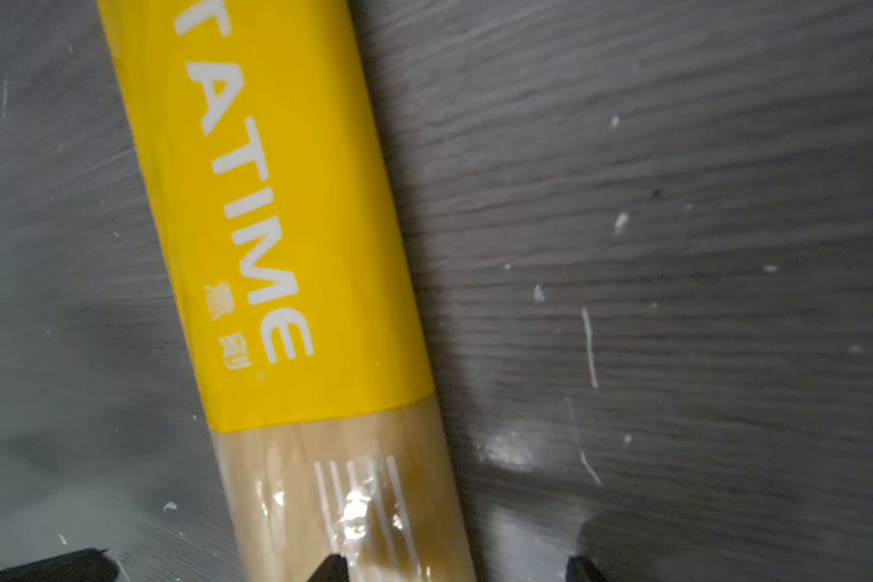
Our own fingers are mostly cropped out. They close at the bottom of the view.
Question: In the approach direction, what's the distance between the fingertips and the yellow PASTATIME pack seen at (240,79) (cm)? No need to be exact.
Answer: 4 centimetres

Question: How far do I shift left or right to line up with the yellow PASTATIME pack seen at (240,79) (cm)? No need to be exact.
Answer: left by 5 centimetres

